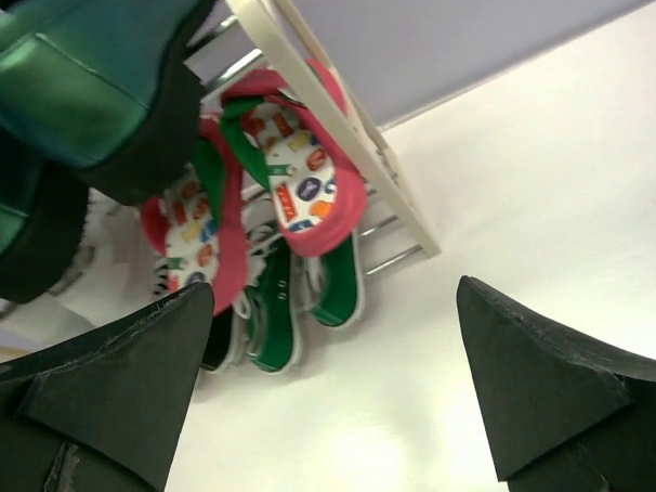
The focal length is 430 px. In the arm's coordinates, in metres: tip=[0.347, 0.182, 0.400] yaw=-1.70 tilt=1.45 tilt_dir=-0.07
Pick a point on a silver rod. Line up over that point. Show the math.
Silver rod: pixel (253, 59)
Spot straight below the gripper: (526, 425)
Gap right in the picture ≈ -0.065 m
Gap up in the picture ≈ 0.179 m
Picture right, in the arm's axes = (cos(yaw), sin(yaw)) = (cos(-1.70), sin(-1.70)) = (-0.129, -0.992)
Picture up, in the arm's axes = (-sin(yaw), cos(yaw)) = (0.992, -0.129)
Move = gap right × picture right + gap up × picture up = -0.065 × (-0.129, -0.992) + 0.179 × (0.992, -0.129) = (0.186, 0.041) m
Target = tip + move = (0.347, 0.182) + (0.186, 0.041) = (0.533, 0.223) m
Distance to move = √(0.186² + 0.041²) = 0.190 m
Lined up before moving (within 0.02 m)? 0.190 ≥ 0.02, so no
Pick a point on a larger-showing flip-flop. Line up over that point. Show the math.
Larger-showing flip-flop: pixel (314, 182)
Spot straight below the gripper: (526, 425)
Gap right in the picture ≈ -0.096 m
Gap up in the picture ≈ 0.175 m
Picture right, in the arm's axes = (cos(yaw), sin(yaw)) = (cos(-1.70), sin(-1.70)) = (-0.129, -0.992)
Picture up, in the arm's axes = (-sin(yaw), cos(yaw)) = (0.992, -0.129)
Move = gap right × picture right + gap up × picture up = -0.096 × (-0.129, -0.992) + 0.175 × (0.992, -0.129) = (0.186, 0.073) m
Target = tip + move = (0.347, 0.182) + (0.186, 0.073) = (0.533, 0.255) m
Distance to move = √(0.186² + 0.073²) = 0.200 m
Lined up before moving (within 0.02 m)? 0.200 ≥ 0.02, so no
